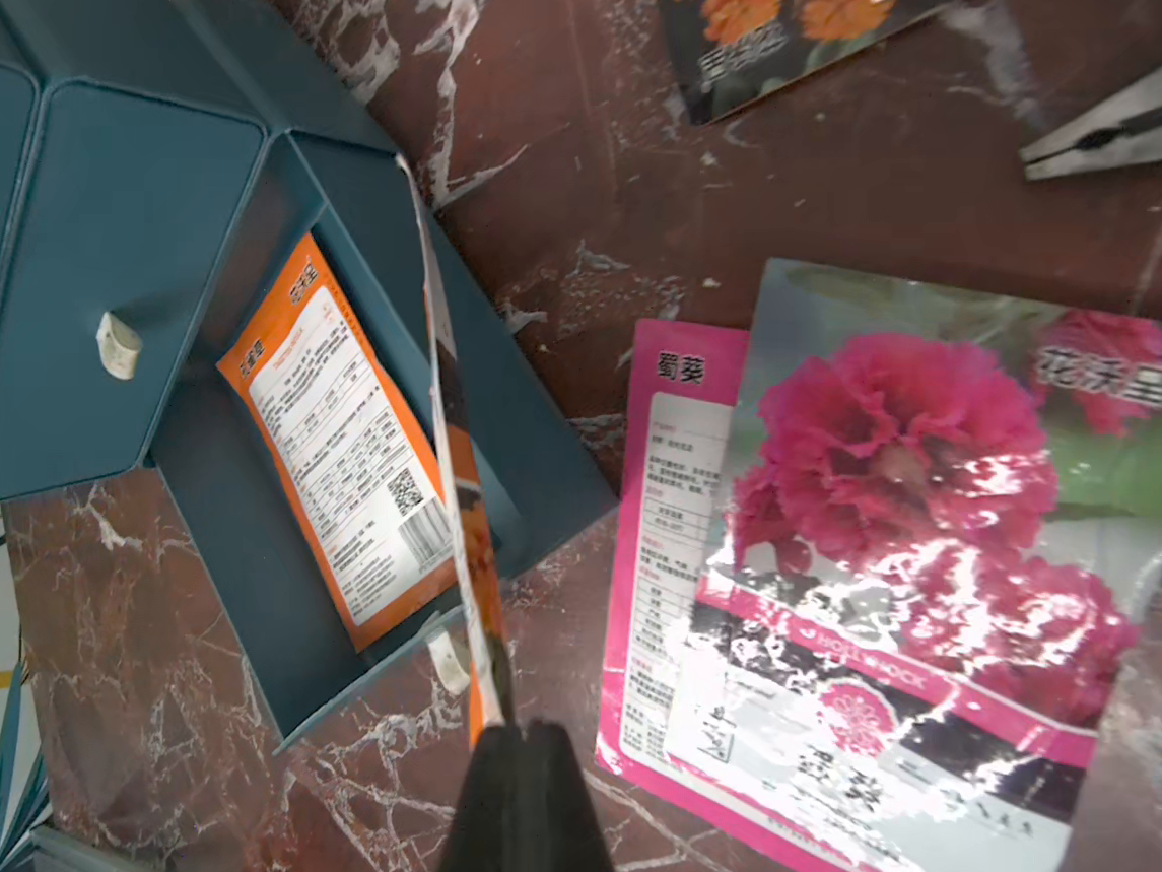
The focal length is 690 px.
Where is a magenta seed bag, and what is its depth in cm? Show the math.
Pixel: (970, 447)
Endpoints: (818, 846), (1012, 298)
Size in pixels = sqrt((1012 - 818)**2 + (846 - 298)**2) = 581 px
Real size ~ 18.0 cm
Distance = focal length * real size / size in pixels = 690 * 18.0 / 581 = 21.4 cm
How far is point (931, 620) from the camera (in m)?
0.206
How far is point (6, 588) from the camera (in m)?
0.720
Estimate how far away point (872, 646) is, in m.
0.216
